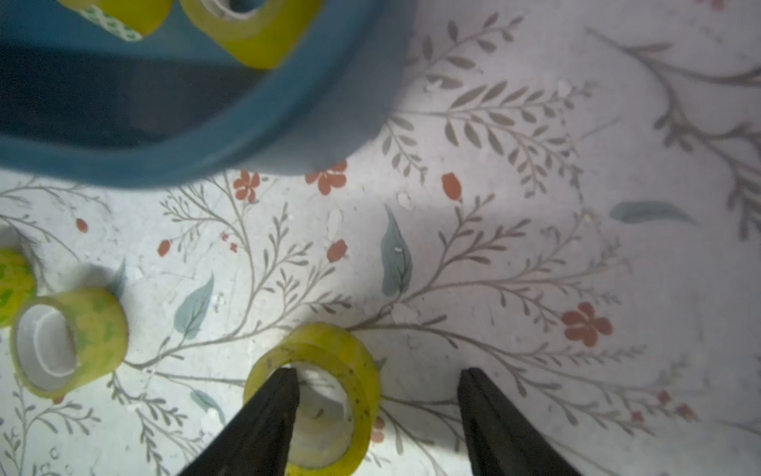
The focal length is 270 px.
Operator: For the tape roll at [329, 342], what's the left/right correction for the gripper? In centimetres, please.
Robot: Left by 1.8cm
Operator: What's the approach-axis offset to the tape roll at [329, 342] from the fingertips? In centimetres, please.
Robot: Approx. 0.7cm
Operator: Up or down in my own frame, to aim at the storage box at [247, 135]?
Robot: Up
